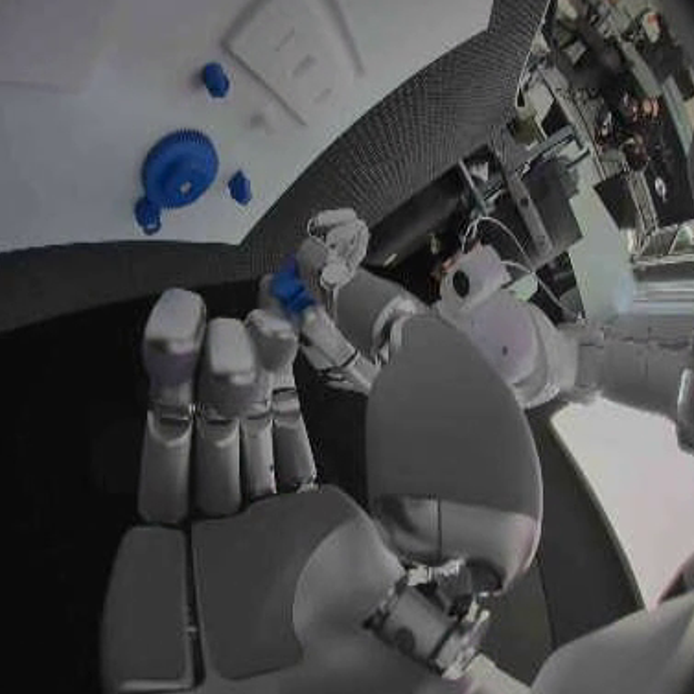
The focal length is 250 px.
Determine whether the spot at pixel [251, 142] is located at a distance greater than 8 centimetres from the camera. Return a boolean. True
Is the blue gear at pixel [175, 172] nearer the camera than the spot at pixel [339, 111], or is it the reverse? blue gear at pixel [175, 172]
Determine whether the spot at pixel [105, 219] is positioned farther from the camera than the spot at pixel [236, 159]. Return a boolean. False
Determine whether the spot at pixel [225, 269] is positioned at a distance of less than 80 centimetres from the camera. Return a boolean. True
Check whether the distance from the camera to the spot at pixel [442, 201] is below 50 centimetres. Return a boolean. False
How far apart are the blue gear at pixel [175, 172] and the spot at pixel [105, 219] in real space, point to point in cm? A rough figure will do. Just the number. 7
